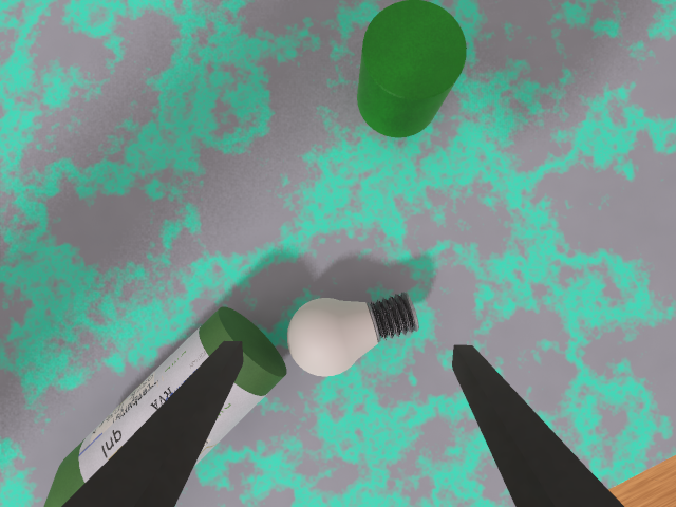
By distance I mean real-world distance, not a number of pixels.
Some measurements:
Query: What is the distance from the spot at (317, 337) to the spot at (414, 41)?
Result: 6.7 inches.
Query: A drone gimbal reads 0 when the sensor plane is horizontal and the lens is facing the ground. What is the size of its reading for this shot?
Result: 4°.
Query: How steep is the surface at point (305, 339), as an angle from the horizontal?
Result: 28°.
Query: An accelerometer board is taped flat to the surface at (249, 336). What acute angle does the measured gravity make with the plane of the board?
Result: 0°.
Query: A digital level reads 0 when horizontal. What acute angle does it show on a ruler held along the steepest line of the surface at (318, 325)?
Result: 25°.
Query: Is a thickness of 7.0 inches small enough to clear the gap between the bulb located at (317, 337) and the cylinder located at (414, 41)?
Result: No.
